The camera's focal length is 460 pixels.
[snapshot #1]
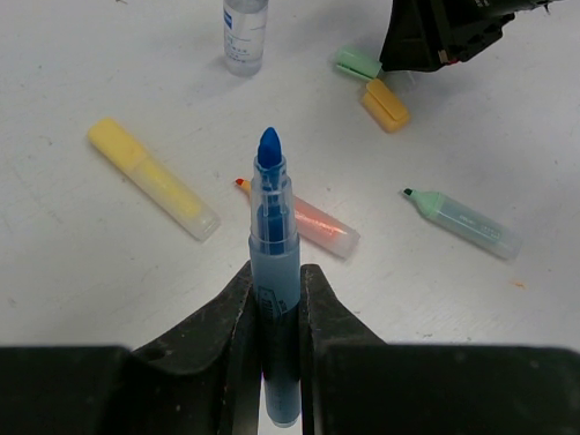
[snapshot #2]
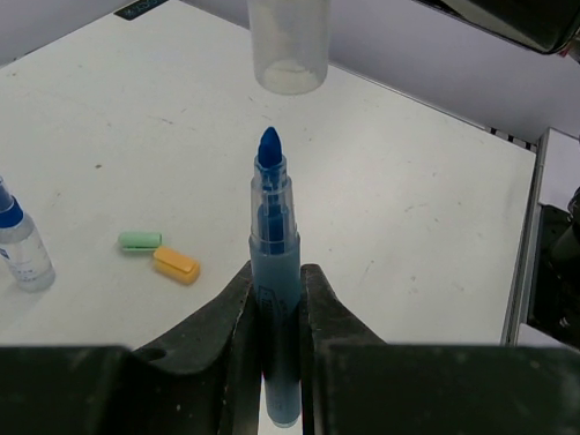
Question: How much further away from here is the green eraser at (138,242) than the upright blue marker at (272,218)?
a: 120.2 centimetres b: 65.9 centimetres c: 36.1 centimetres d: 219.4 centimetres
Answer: c

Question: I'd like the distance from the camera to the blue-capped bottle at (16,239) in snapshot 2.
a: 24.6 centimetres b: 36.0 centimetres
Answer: b

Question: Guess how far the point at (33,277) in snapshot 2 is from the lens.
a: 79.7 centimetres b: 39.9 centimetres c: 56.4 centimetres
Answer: b

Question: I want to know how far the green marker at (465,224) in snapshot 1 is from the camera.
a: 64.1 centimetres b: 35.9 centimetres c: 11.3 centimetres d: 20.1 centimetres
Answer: b

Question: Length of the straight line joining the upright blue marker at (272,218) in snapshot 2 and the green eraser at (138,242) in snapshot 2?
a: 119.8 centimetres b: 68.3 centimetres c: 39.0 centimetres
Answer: c

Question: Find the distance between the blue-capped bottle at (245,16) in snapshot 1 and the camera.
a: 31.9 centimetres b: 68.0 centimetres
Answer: a

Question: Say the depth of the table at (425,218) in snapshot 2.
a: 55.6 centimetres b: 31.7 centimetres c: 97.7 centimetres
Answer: a

